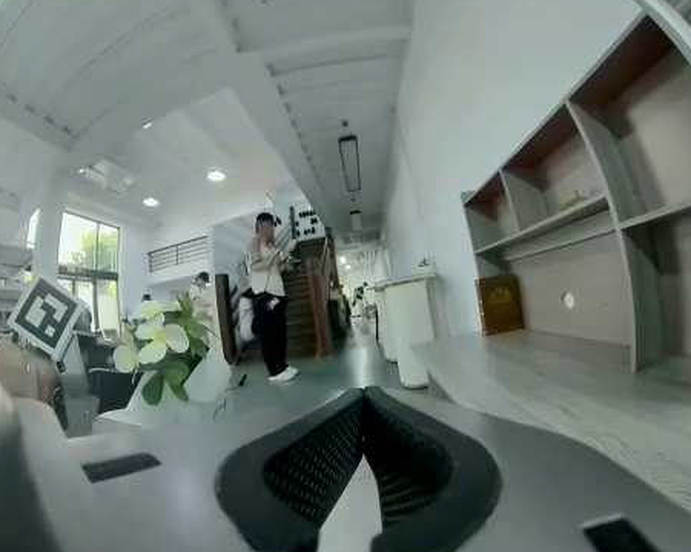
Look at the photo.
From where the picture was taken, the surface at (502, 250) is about 32 in away.
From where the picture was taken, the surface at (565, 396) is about 11 in away.
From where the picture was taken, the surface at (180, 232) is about 158 in away.
